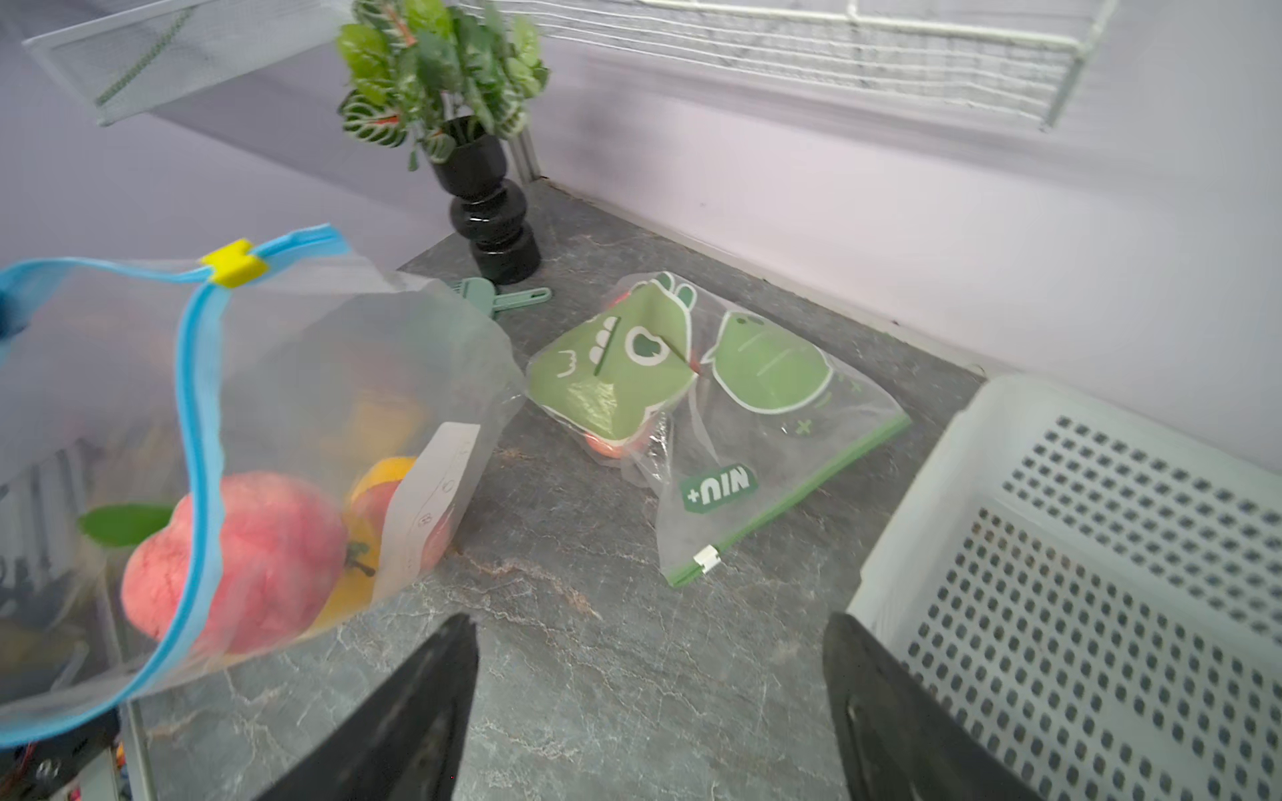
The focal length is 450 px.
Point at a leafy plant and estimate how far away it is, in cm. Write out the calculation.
Pixel: (447, 71)
Edges: (350, 85), (545, 85)
Apparent size = 545 - 350 = 195 px
True size ~ 17.6 cm
Depth = focal length * true size / apparent size = 450 * 17.6 / 195 = 40.6 cm
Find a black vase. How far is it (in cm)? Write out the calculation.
Pixel: (487, 207)
Edges: (455, 229), (524, 197)
Apparent size = sqrt((524 - 455)**2 + (229 - 197)**2) = 76 px
True size ~ 9.9 cm
Depth = focal length * true size / apparent size = 450 * 9.9 / 76 = 58.6 cm
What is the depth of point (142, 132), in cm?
49.2
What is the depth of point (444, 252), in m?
0.719
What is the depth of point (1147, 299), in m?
0.346
